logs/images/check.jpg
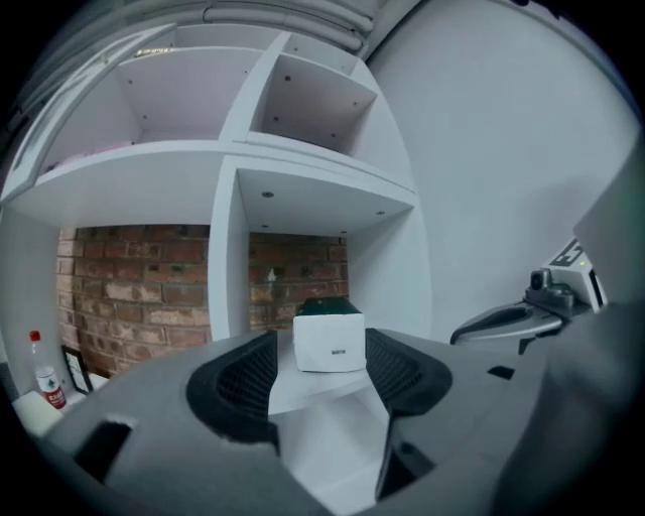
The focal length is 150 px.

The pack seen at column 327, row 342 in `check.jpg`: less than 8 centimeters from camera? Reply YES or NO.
NO
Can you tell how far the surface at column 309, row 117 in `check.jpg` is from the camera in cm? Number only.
34
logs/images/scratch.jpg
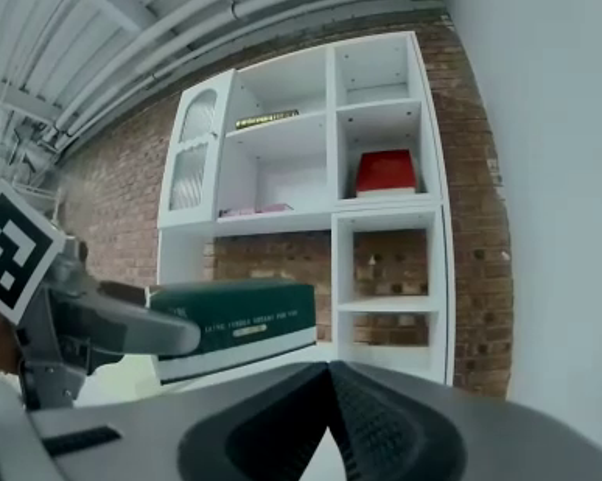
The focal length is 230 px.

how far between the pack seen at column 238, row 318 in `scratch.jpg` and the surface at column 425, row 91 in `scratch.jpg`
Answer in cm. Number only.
76
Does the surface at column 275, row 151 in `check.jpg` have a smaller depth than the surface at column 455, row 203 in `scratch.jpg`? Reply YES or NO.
YES
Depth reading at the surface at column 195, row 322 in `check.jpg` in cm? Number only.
32
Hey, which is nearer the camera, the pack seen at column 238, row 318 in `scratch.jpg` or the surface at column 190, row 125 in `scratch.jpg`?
pack seen at column 238, row 318 in `scratch.jpg`
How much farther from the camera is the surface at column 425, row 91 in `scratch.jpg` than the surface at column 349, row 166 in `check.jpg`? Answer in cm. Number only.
39
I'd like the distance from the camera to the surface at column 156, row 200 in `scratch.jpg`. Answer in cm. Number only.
143
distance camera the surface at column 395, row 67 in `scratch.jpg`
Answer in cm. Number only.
77
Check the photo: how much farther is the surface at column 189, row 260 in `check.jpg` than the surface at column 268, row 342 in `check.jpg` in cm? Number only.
24
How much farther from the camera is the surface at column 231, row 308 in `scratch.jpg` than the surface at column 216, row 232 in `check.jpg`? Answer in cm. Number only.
8
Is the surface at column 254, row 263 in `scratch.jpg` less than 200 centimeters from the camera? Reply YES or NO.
YES
